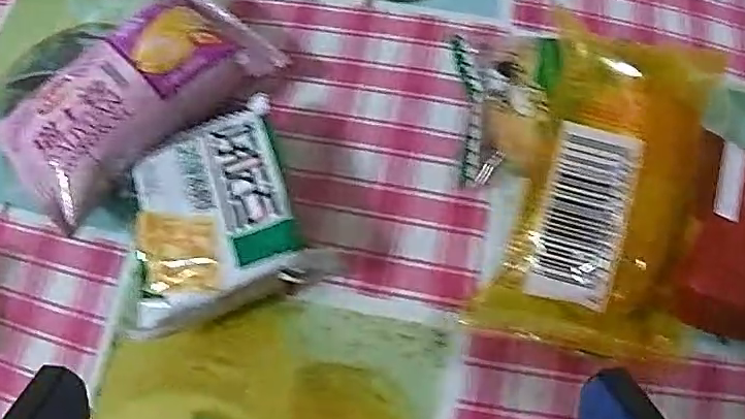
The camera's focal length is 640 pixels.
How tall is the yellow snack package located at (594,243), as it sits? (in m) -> 0.059 m
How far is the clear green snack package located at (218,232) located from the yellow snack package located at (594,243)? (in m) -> 0.112 m
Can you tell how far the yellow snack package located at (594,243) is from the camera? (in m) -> 0.168 m
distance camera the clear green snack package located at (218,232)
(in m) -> 0.192 m
